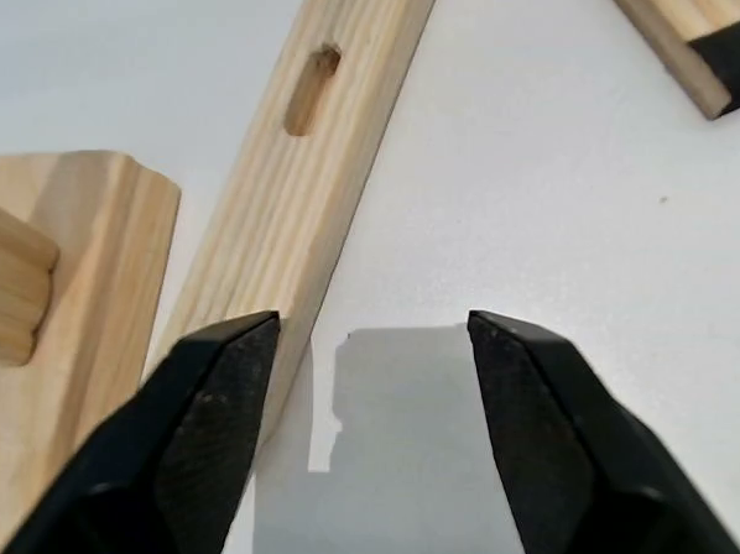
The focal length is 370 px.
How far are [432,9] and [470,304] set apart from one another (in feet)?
0.37

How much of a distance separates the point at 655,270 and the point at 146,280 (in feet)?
0.55

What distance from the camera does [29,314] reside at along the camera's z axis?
12.6 cm

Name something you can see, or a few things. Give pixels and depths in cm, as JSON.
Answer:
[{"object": "loose leg", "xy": [312, 177], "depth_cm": 12.6}]

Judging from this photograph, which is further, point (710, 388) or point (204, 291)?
point (204, 291)

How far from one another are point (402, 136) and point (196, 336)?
0.10 meters

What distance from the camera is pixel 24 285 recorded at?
12.4cm

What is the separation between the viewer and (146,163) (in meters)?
0.16

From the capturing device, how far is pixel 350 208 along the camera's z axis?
0.434 feet

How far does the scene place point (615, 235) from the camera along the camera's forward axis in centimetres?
11.0

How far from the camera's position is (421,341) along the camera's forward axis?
0.381 ft

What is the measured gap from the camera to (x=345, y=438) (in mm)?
113

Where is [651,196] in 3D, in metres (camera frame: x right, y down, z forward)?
(0.082, -0.024, 0.111)

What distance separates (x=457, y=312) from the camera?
0.381ft

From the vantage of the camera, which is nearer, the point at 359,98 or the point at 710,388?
the point at 710,388

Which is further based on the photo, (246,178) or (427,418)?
(246,178)

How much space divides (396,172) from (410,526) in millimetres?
111

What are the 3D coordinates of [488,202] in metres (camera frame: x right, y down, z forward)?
(0.038, -0.024, 0.123)
